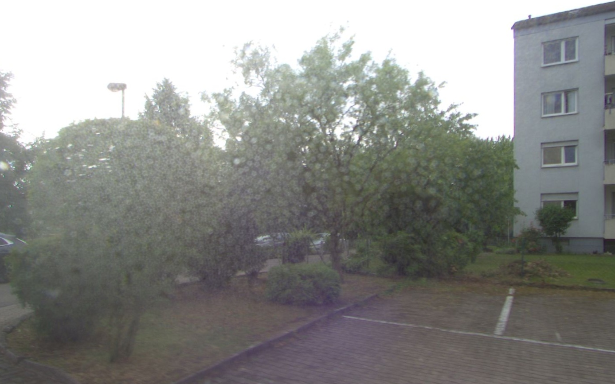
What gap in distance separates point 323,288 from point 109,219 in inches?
197

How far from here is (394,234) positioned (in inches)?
492

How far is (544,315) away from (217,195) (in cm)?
702

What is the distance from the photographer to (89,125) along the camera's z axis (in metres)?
3.86

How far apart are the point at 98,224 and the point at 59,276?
6.00 feet

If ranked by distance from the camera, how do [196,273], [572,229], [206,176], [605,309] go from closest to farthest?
[206,176]
[605,309]
[196,273]
[572,229]

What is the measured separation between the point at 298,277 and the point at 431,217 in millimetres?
6940

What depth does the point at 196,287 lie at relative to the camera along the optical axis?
10.5 m

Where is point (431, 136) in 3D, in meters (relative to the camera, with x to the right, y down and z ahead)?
(2.85, -1.22, 10.53)

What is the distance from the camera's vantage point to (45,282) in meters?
4.76

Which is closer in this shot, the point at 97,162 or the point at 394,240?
the point at 97,162

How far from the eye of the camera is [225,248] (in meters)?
9.83

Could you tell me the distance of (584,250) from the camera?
24794mm

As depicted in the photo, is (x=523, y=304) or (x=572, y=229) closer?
(x=523, y=304)

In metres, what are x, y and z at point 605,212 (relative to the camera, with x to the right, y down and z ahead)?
(15.89, 1.12, 24.73)

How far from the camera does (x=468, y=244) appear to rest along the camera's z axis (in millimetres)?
14007

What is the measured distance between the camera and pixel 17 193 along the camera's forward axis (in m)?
16.2

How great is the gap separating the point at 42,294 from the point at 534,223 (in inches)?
1042

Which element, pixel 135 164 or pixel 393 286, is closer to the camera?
pixel 135 164

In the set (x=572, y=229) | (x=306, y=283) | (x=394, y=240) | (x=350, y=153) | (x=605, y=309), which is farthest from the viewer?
(x=572, y=229)

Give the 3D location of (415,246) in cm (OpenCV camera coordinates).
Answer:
(300, 148, 1243)

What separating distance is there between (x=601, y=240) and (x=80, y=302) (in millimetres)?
26792

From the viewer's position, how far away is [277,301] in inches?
328
